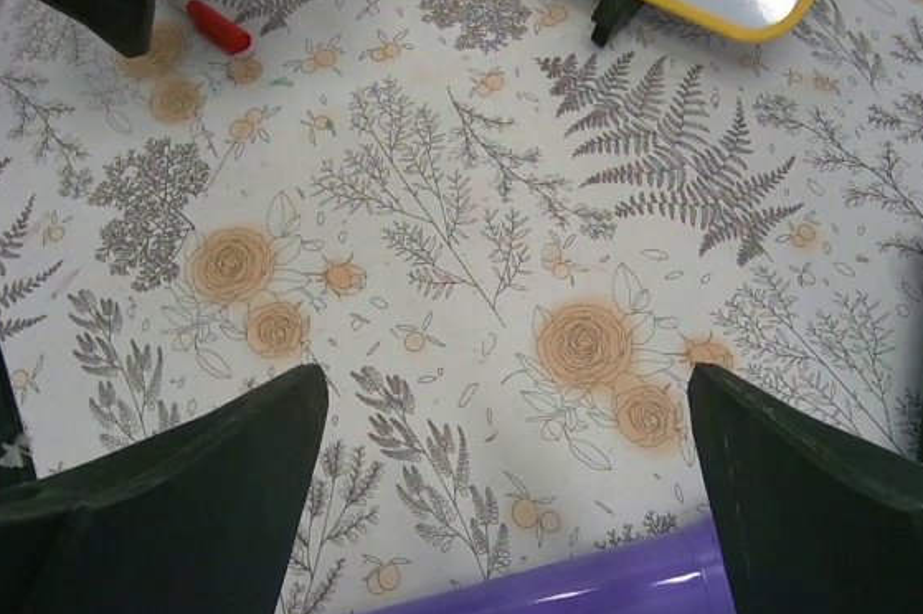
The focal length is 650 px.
Prompt: Were the purple cylinder near [661, 586] exchanged with an item placed at the very middle of the picture, in which direction, right or left, would the purple cylinder near [661, 586] be carried?
Response: left

Prompt: Would shifting the purple cylinder near [661, 586] to the right, in the camera's view, reduce its clearance from the red marker near [220, 28]?
Response: no

Prompt: If a printed copy of the photo were rotated by 180 degrees twice, where would the red marker near [220, 28] be, left or right?
Response: left

